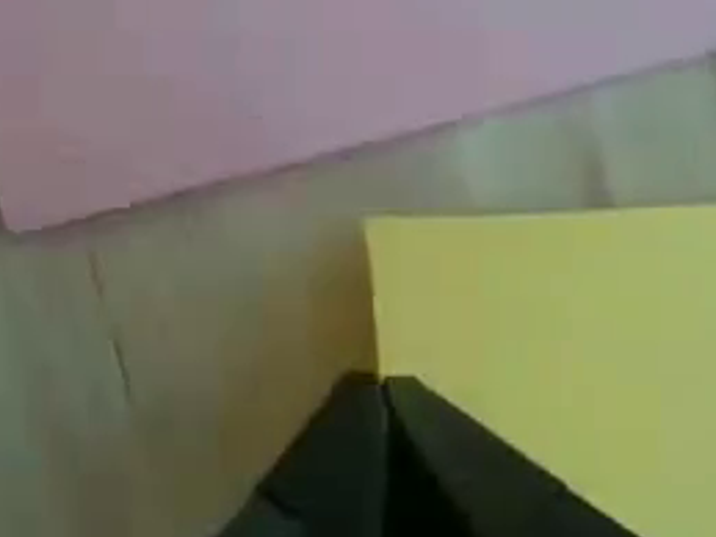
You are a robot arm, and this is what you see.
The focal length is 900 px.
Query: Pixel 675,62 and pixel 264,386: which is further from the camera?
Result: pixel 675,62
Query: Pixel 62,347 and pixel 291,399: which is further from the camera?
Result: pixel 291,399
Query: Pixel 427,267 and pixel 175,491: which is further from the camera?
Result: pixel 427,267
